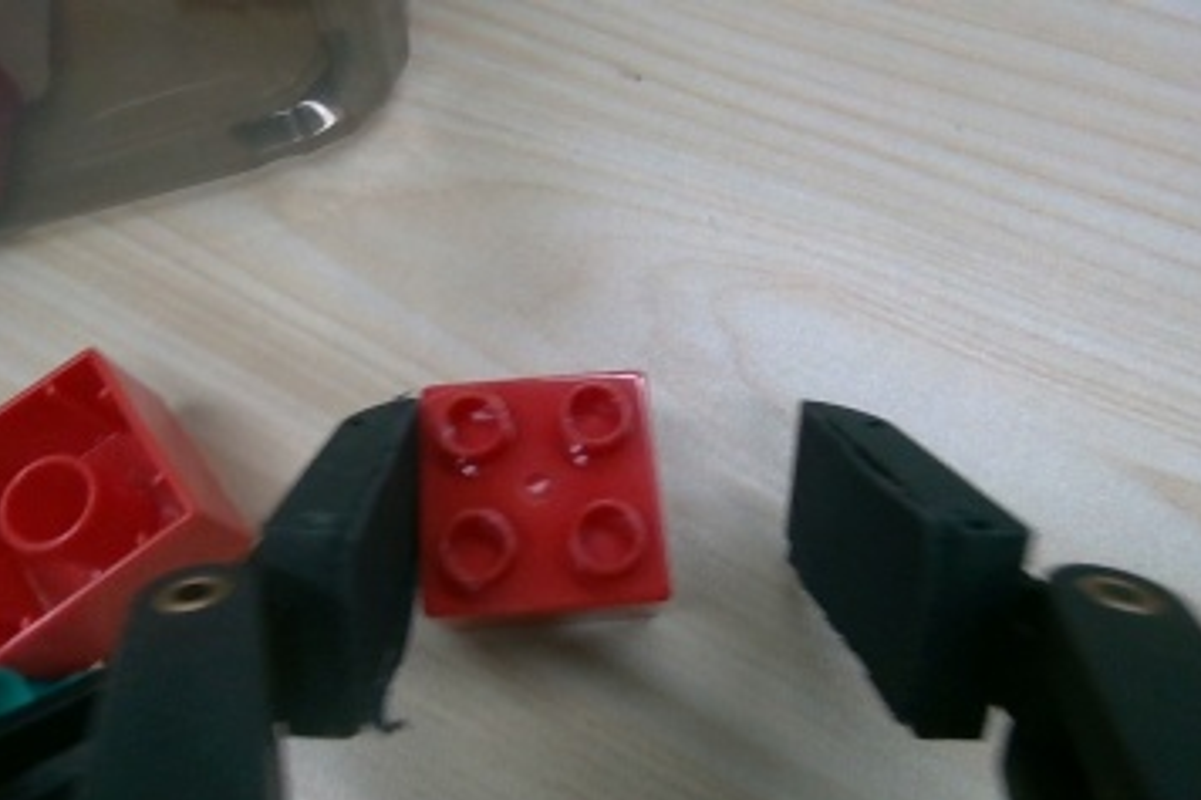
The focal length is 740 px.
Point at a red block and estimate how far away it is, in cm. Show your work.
Position in the image: (541, 497)
Edges: (530, 381), (548, 616)
Apparent size = √((548 − 530)² + (616 − 381)²) = 236 px
Real size ≈ 2.8 cm
Depth = focal length × real size ÷ apparent size = 740 × 2.8 ÷ 236 = 8.8 cm
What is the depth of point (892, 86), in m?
0.145
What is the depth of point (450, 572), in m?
0.082
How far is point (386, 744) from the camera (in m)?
0.104
